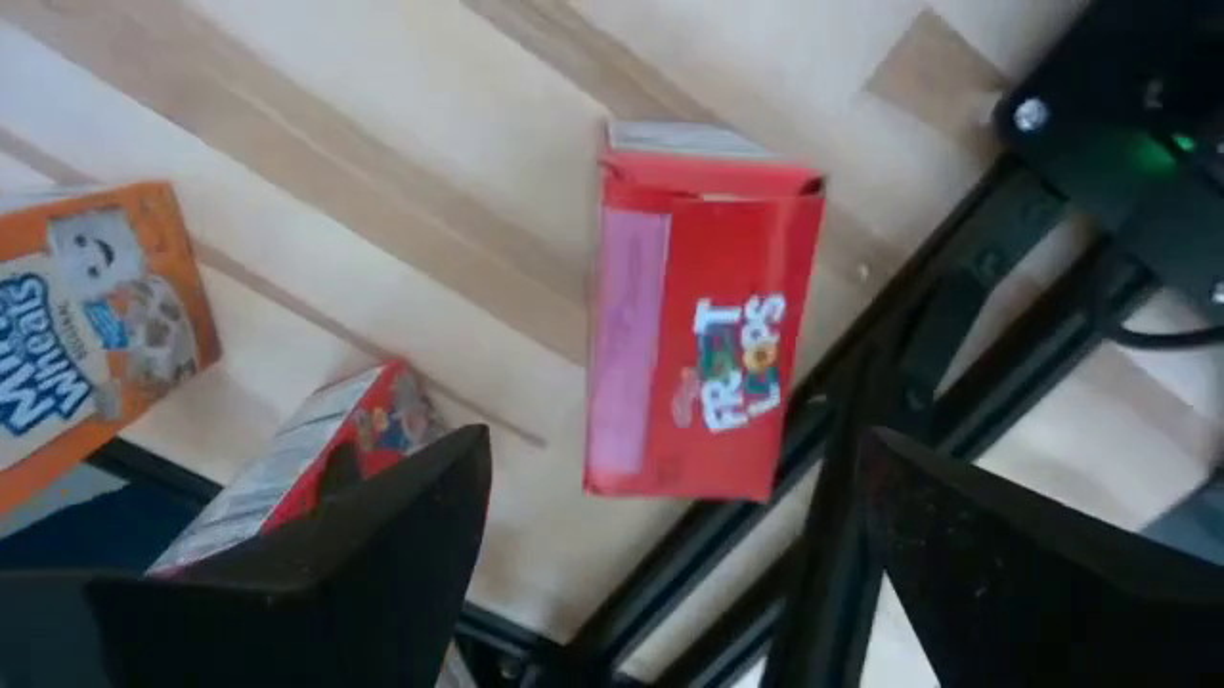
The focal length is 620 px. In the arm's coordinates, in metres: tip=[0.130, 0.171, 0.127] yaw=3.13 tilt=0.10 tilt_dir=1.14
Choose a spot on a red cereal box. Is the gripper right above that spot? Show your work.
Red cereal box: pixel (706, 314)
Where the gripper would land: (671, 399)
Offset right in the image ≈ 0.006 m
Offset up in the image ≈ 0.018 m
Image right, in the arm's axes = (cos(yaw), sin(yaw)) = (cos(3.13), sin(3.13)) = (-1.000, 0.012)
Image up, in the arm's axes = (-sin(yaw), cos(yaw)) = (-0.012, -1.000)
Move = offset right × image right + offset up × image up = 0.006 × (-1.000, 0.012) + 0.018 × (-0.012, -1.000) = (-0.006, -0.018) m
New position = tip + move = (0.130, 0.171) + (-0.006, -0.018) = (0.124, 0.153) m
Length of the move = √((-0.006)² + (-0.018)²) = 0.019 m
Lined up (within 0.02 m)? 0.019 < 0.02, so yes
